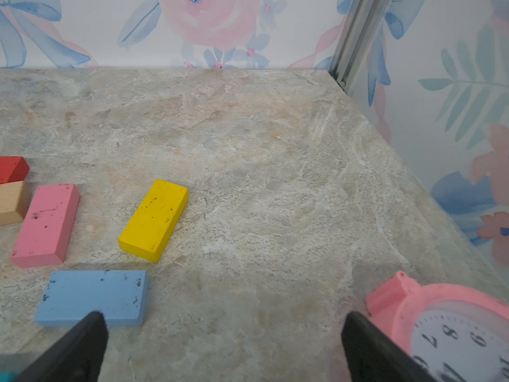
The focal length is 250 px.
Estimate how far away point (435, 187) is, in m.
0.310
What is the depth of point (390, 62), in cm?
36.6
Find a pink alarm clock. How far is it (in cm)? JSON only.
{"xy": [491, 356], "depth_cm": 14.2}
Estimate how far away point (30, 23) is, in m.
0.348
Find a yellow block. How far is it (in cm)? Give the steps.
Position in the image: (144, 237)
Opposite edges: (136, 254), (171, 183)
Span in the image = sqrt((171 - 136)**2 + (254 - 183)**2) = 79 px
True span ~ 6.1 cm
Depth = focal length * true span / span in the image = 250 * 6.1 / 79 = 19.3 cm
